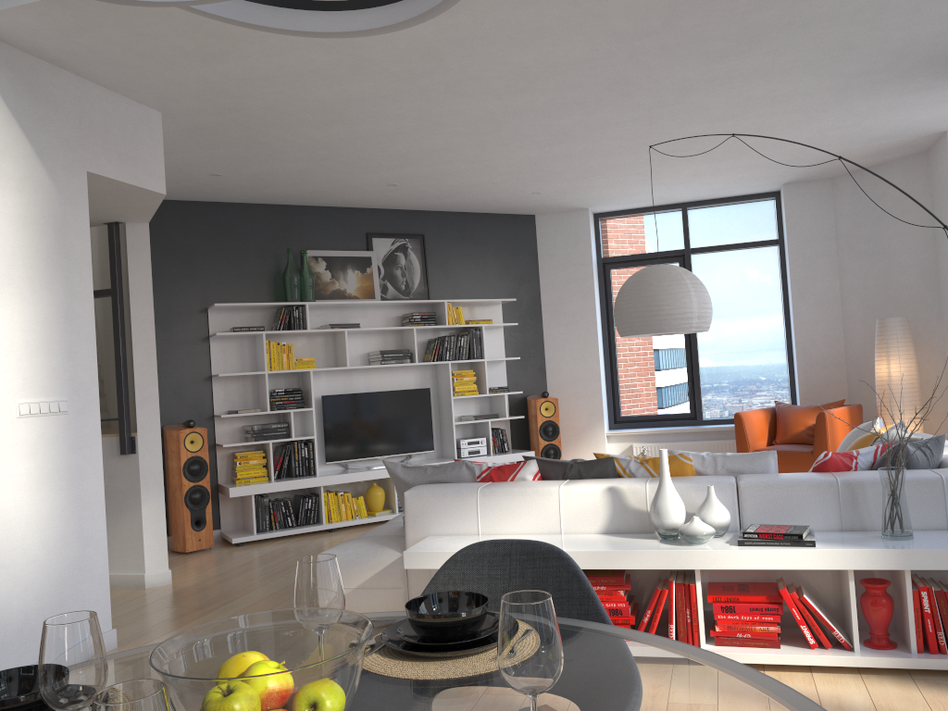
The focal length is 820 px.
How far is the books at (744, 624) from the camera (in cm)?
350.1
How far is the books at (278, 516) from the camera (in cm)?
716.9
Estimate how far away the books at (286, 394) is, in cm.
738.5
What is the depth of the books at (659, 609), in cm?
358.9
